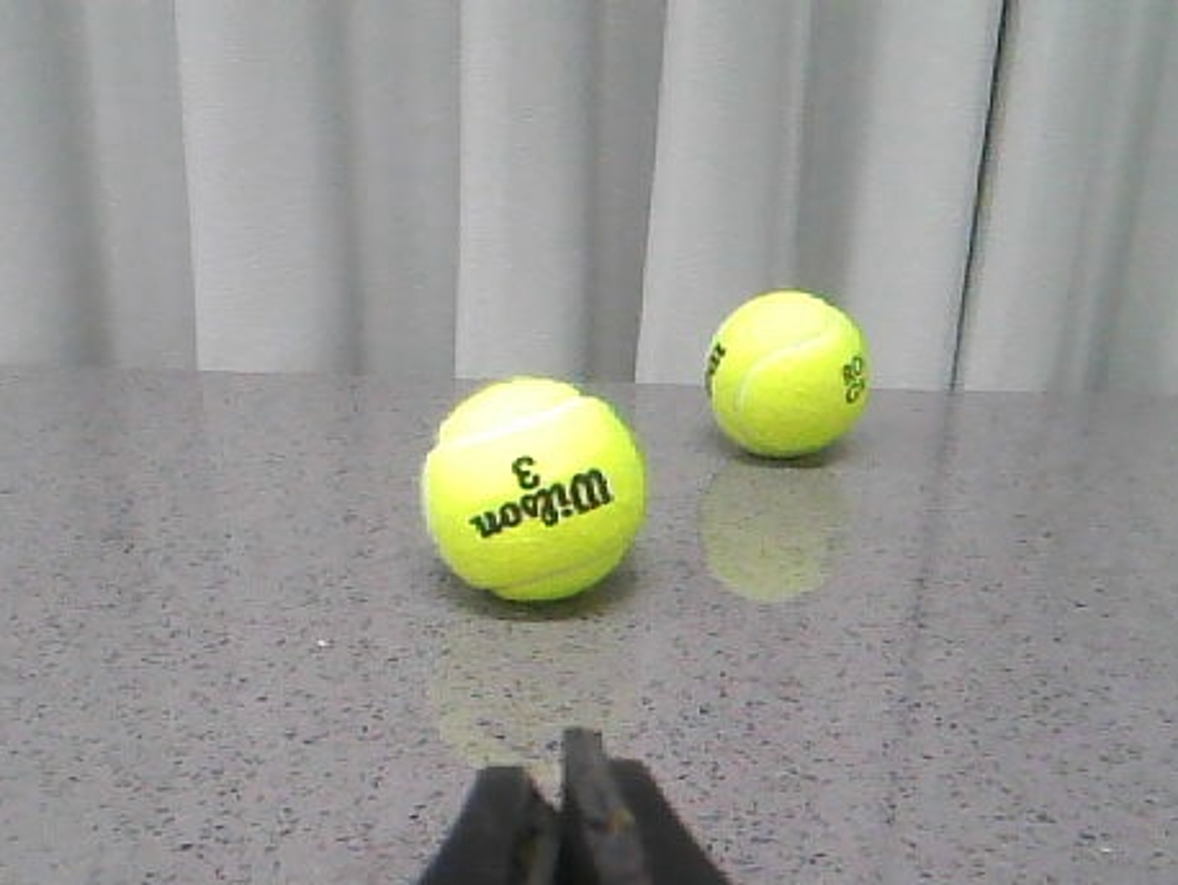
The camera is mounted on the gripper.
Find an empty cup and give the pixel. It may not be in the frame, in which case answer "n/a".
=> n/a
At which pixel can you see a tennis ball, and how far away, in millimetres? It may not be in the frame, in which case answer "n/a".
=> (533, 492), 369 millimeters
